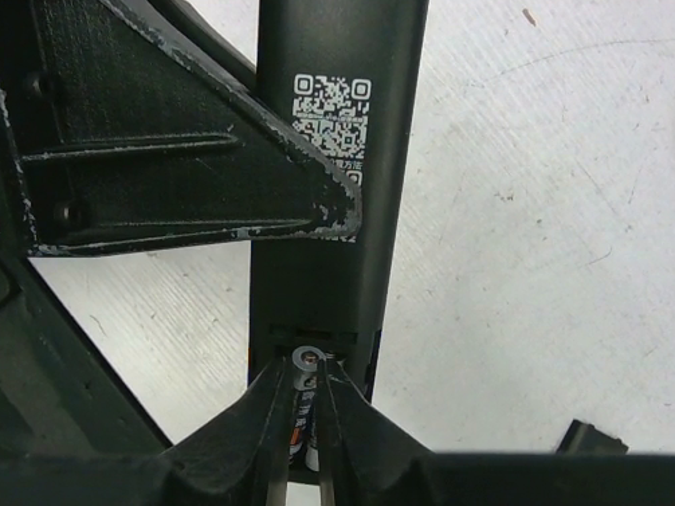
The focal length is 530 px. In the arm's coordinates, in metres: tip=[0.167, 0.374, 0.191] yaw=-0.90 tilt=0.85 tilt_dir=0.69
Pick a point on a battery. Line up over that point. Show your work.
Battery: pixel (306, 363)
Where the gripper would land: (303, 365)
Offset right in the image: about 0.001 m
Offset up in the image: about 0.000 m
Image right, in the arm's axes = (cos(yaw), sin(yaw)) = (cos(-0.90), sin(-0.90)) = (0.622, -0.783)
Image up, in the arm's axes = (-sin(yaw), cos(yaw)) = (0.783, 0.622)
Move = offset right * image right + offset up * image up = 0.001 * (0.622, -0.783) + 0.000 * (0.783, 0.622) = (0.001, -0.001) m
New position = tip + move = (0.167, 0.374) + (0.001, -0.001) = (0.168, 0.373) m
Distance to move = sqrt(0.001^2 + (-0.001)^2) = 0.001 m
Lined up already (within 0.02 m)? 0.001 < 0.02, so yes
